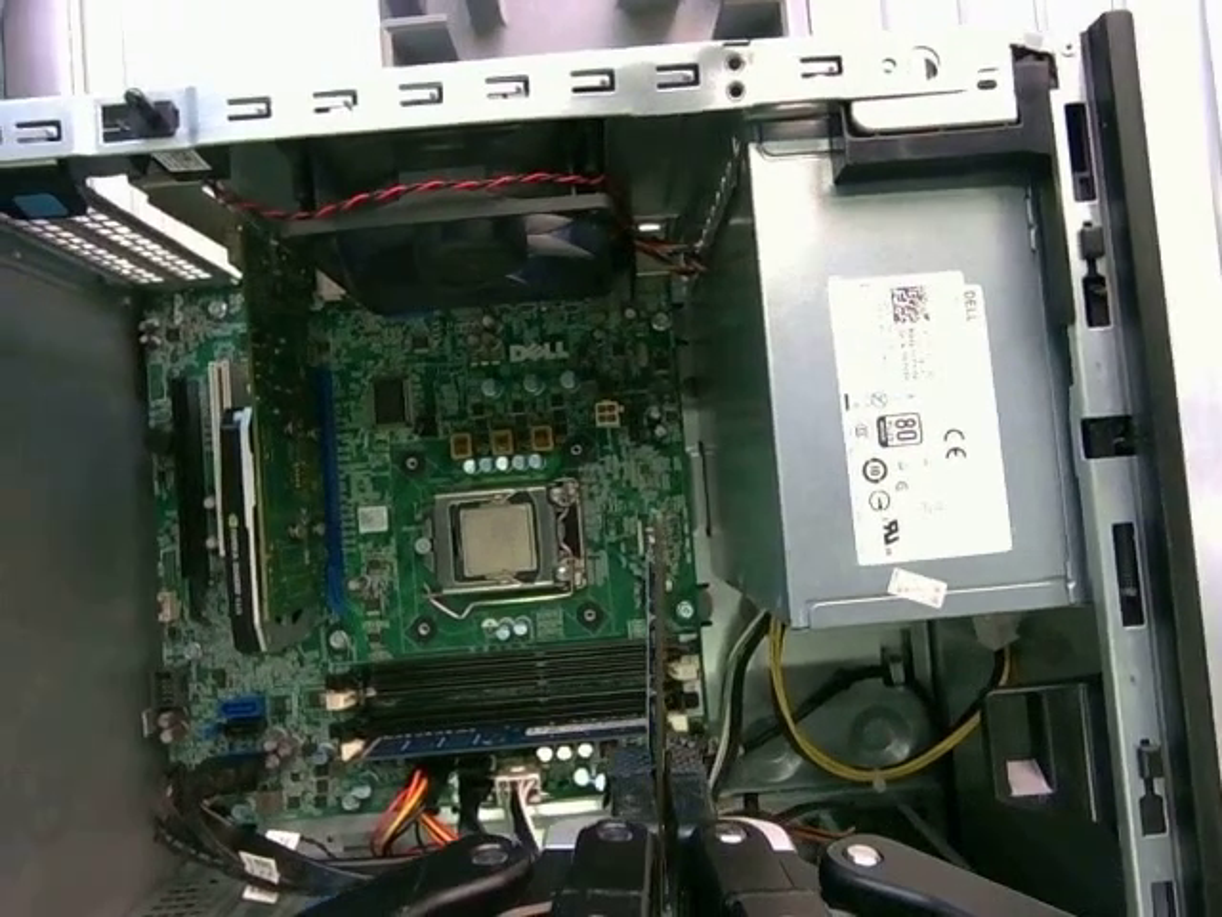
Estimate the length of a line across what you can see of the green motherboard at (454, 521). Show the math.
Real size ≈ 24.0 cm
Endpoints: (158, 529), (689, 516)
Size in pixels = √((689 - 158)² + (529 - 516)²) = 531 px
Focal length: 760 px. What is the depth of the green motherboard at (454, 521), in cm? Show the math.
Distance from the camera = focal length × real size / size in pixels = 760 × 24.0 / 531 = 34.4 cm
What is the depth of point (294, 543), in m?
0.296
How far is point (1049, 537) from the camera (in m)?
0.203
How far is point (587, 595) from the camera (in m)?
0.342
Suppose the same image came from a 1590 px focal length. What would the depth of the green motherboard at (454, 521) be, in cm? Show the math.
Distance from the camera = focal length × real size / size in pixels = 1590 × 24.0 / 531 = 71.9 cm
